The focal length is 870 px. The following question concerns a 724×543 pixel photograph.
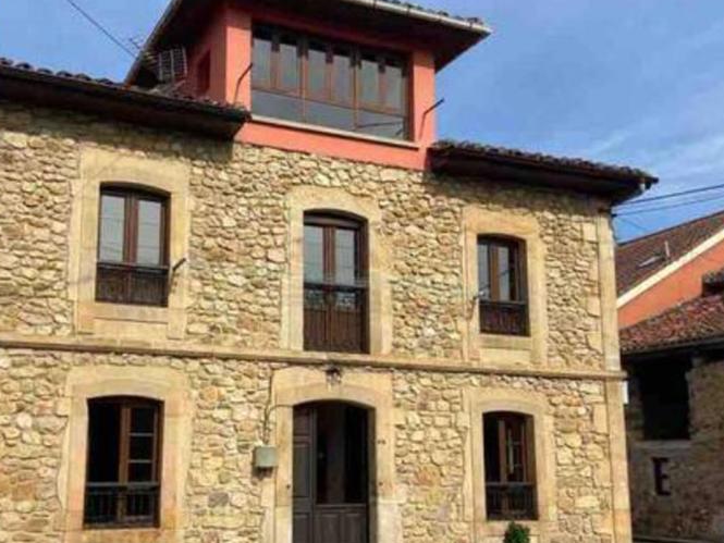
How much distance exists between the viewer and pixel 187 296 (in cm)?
1107

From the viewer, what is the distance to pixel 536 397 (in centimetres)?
1318

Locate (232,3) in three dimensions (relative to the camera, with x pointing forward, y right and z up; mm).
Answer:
(12267, -1835, 3782)

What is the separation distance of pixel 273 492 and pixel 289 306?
2.47 m

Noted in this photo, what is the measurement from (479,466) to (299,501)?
8.90 ft

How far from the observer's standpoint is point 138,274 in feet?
35.8

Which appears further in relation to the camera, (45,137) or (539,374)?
(539,374)

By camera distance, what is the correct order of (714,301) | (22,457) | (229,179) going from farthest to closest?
1. (714,301)
2. (229,179)
3. (22,457)

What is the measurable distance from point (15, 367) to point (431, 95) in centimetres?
737

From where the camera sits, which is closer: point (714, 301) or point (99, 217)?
point (99, 217)

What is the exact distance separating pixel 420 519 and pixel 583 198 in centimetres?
588

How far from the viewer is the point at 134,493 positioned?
408 inches

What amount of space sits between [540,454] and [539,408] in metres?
0.68

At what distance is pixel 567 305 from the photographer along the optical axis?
13803 mm

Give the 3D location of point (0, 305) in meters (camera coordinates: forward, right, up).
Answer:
(9.97, -4.26, -0.40)

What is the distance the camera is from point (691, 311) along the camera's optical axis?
21.7m

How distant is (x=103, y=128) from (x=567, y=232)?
7.36 meters

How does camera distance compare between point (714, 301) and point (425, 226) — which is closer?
point (425, 226)

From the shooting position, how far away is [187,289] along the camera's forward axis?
11.1 m

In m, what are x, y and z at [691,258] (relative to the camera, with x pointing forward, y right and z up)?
(23.49, 8.66, 0.33)

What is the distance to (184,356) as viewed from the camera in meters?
10.9

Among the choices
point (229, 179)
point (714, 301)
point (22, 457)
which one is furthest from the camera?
point (714, 301)

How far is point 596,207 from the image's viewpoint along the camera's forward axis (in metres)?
14.5
